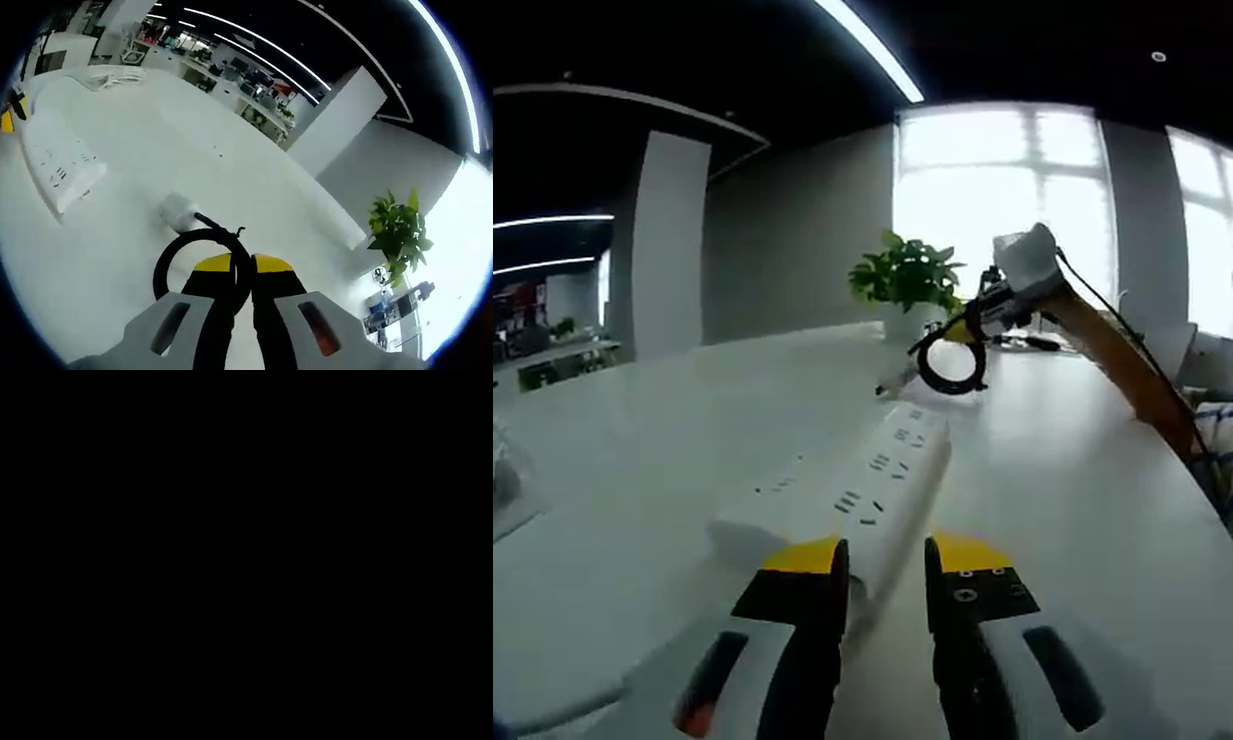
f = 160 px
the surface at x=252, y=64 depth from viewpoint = 4.12 metres
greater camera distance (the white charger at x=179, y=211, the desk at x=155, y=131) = The desk
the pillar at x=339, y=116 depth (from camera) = 2.29 metres
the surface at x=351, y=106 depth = 2.18 metres
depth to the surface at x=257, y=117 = 3.73 metres
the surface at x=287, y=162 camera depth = 0.79 metres
